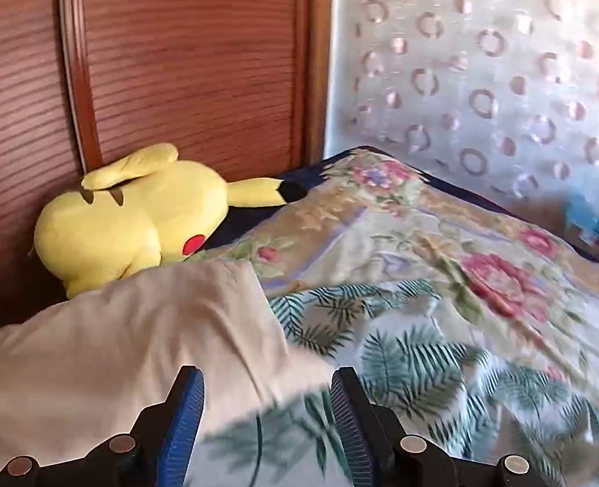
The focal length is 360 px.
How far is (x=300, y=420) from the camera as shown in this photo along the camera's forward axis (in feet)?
0.79

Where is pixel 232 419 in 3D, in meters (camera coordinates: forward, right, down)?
(0.232, -0.047, 0.124)

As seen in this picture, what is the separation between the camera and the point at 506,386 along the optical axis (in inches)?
21.07

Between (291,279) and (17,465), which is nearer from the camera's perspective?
(17,465)

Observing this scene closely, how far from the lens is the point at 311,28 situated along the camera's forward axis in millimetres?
963

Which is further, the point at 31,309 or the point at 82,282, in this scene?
the point at 31,309

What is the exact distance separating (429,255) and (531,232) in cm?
45.9

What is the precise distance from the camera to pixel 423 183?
118.9 cm

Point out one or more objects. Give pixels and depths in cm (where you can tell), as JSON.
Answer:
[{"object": "garment", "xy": [131, 349]}, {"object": "floral quilt", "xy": [473, 262], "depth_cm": 87.3}]

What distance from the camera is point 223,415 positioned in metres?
0.23

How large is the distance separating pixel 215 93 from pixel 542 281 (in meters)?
0.99

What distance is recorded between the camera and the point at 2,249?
542 millimetres

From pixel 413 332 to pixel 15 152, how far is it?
31.20 inches

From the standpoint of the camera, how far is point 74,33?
0.49 metres

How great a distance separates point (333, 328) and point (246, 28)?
0.76m

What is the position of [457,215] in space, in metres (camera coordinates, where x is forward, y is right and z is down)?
(1.074, 0.505, -0.100)

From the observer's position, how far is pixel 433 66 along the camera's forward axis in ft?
5.16

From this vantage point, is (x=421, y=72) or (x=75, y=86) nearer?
(x=75, y=86)
